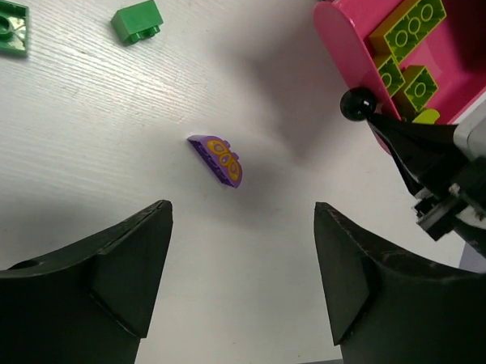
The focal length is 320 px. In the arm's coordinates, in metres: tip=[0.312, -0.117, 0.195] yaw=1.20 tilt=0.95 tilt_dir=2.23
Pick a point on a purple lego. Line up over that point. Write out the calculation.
Purple lego: pixel (217, 158)
Going straight down, the gripper lands at: (135, 172)
Offset right in the picture ≈ 0.067 m
Offset up in the picture ≈ 0.012 m
Picture right, in the arm's axes = (cos(yaw), sin(yaw)) = (cos(1.20), sin(1.20)) = (0.362, 0.932)
Picture up, in the arm's axes = (-sin(yaw), cos(yaw)) = (-0.932, 0.362)
Move = offset right × picture right + offset up × picture up = 0.067 × (0.362, 0.932) + 0.012 × (-0.932, 0.362) = (0.013, 0.067) m
New position = tip + move = (0.312, -0.117) + (0.013, 0.067) = (0.325, -0.050) m
Length of the move = √(0.013² + 0.067²) = 0.068 m
Lined up before moving (within 0.02 m)? 0.068 ≥ 0.02, so no
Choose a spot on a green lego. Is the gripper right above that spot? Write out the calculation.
Green lego: pixel (138, 22)
Going straight down, the gripper lands at: (135, 172)
Offset right in the picture ≈ -0.003 m
Offset up in the picture ≈ 0.124 m
Picture right, in the arm's axes = (cos(yaw), sin(yaw)) = (cos(1.20), sin(1.20)) = (0.362, 0.932)
Picture up, in the arm's axes = (-sin(yaw), cos(yaw)) = (-0.932, 0.362)
Move = offset right × picture right + offset up × picture up = -0.003 × (0.362, 0.932) + 0.124 × (-0.932, 0.362) = (-0.117, 0.042) m
New position = tip + move = (0.312, -0.117) + (-0.117, 0.042) = (0.195, -0.075) m
Length of the move = √((-0.117)² + 0.042²) = 0.124 m
Lined up (within 0.02 m)? 0.124 ≥ 0.02, so no
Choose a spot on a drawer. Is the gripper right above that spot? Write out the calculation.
Drawer: pixel (454, 65)
Going straight down, the gripper lands at: (135, 172)
Offset right in the picture ≈ 0.289 m
Offset up in the picture ≈ 0.108 m
Picture right, in the arm's axes = (cos(yaw), sin(yaw)) = (cos(1.20), sin(1.20)) = (0.362, 0.932)
Picture up, in the arm's axes = (-sin(yaw), cos(yaw)) = (-0.932, 0.362)
Move = offset right × picture right + offset up × picture up = 0.289 × (0.362, 0.932) + 0.108 × (-0.932, 0.362) = (0.004, 0.308) m
New position = tip + move = (0.312, -0.117) + (0.004, 0.308) = (0.316, 0.191) m
Length of the move = √(0.004² + 0.308²) = 0.308 m
Lined up (within 0.02 m)? 0.308 ≥ 0.02, so no
